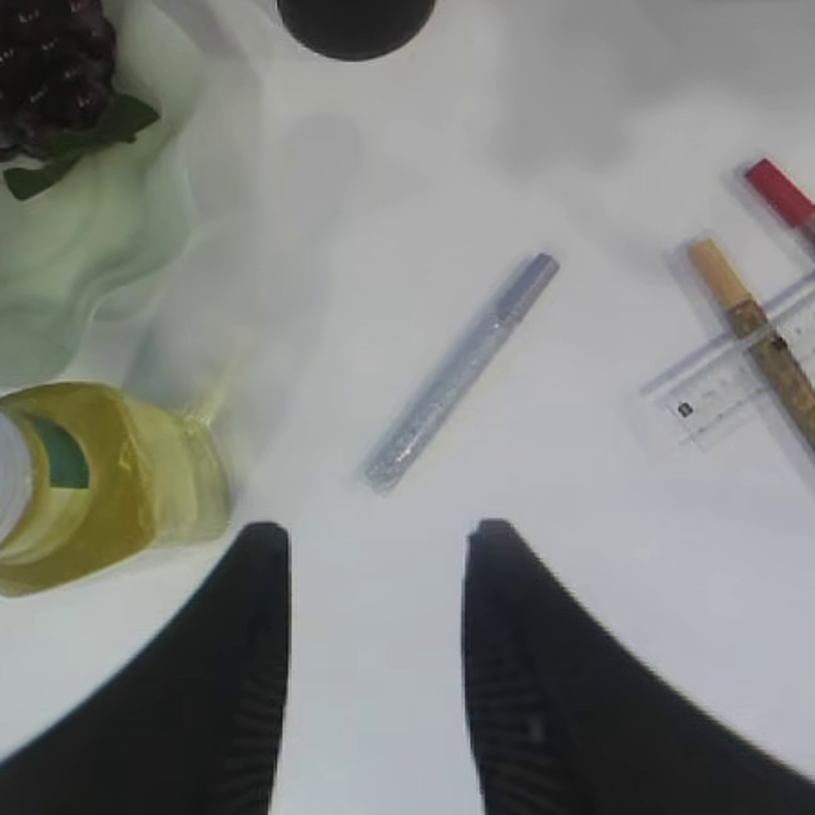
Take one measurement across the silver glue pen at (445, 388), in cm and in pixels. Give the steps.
Real span ≈ 13.0 cm
Edge pixels: (370, 486), (549, 256)
Span in pixels = √((549 − 370)² + (486 − 256)²) = 291 px
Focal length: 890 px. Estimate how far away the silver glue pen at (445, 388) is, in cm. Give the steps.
Distance from the camera = focal length × real span / span in pixels = 890 × 13.0 / 291 = 39.8 cm
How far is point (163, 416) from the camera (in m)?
0.336
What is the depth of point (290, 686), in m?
0.382
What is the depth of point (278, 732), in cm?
11.4
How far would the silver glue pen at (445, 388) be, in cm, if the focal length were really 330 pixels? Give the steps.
Distance from the camera = focal length × real span / span in pixels = 330 × 13.0 / 291 = 14.7 cm
